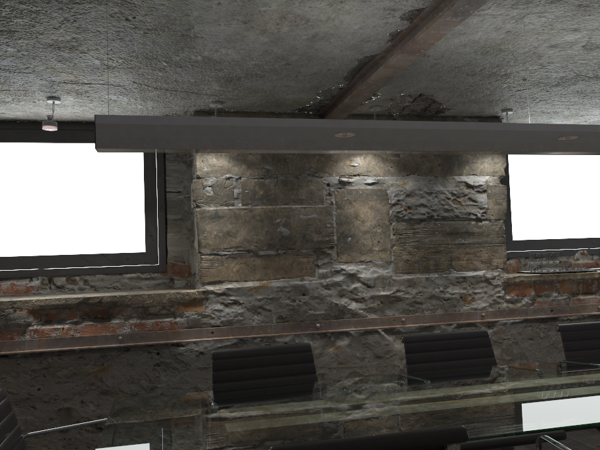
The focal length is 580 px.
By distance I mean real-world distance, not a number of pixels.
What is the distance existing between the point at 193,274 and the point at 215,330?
494 mm

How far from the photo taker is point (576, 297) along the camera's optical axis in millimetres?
3998

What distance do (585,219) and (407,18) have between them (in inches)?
118

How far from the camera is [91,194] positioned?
3731 millimetres

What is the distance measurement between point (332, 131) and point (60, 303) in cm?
202

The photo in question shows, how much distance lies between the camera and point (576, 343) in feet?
10.0

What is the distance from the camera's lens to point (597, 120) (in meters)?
4.17

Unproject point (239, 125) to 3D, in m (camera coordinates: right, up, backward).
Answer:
(-0.21, 0.35, -2.02)

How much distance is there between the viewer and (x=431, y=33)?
2156mm

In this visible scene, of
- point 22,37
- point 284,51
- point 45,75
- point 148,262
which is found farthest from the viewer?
point 148,262

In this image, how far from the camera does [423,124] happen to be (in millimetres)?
2170

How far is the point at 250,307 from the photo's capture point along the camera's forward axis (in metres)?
3.51

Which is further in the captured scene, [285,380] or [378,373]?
[378,373]

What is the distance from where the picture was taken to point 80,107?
337 centimetres

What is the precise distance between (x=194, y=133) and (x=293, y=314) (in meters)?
1.83

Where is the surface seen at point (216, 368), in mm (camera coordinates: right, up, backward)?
(-373, -643, -2611)

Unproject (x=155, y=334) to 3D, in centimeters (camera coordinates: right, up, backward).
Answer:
(-83, -63, -336)

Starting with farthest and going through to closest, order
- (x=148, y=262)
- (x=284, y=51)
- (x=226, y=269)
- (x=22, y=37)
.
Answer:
(x=148, y=262) → (x=226, y=269) → (x=284, y=51) → (x=22, y=37)

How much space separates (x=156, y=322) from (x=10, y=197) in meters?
1.23

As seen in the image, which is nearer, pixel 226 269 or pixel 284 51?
pixel 284 51

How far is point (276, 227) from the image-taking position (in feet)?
11.7

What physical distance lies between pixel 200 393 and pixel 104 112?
6.30 feet

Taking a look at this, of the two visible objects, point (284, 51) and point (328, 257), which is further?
point (328, 257)
